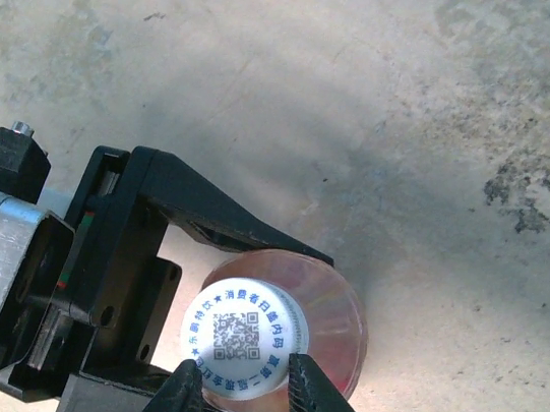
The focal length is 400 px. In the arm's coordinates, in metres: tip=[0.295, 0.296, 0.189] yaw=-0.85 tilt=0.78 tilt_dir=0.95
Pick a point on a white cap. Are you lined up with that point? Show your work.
White cap: pixel (245, 341)
Where the gripper would land if it went straight down: (246, 377)
Error right in the picture ~ 0.000 m
Error up in the picture ~ 0.008 m
Picture right, in the arm's axes = (cos(yaw), sin(yaw)) = (cos(-0.85), sin(-0.85)) = (0.660, -0.751)
Picture up, in the arm's axes = (-sin(yaw), cos(yaw)) = (0.751, 0.660)
Move = error right * picture right + error up * picture up = 0.000 * (0.660, -0.751) + 0.008 * (0.751, 0.660) = (0.006, 0.005) m
Target = tip + move = (0.295, 0.296) + (0.006, 0.005) = (0.301, 0.301) m
Distance to move = sqrt(0.006**2 + 0.005**2) = 0.008 m
Lined up (within 0.02 m)? 0.008 < 0.02, so yes
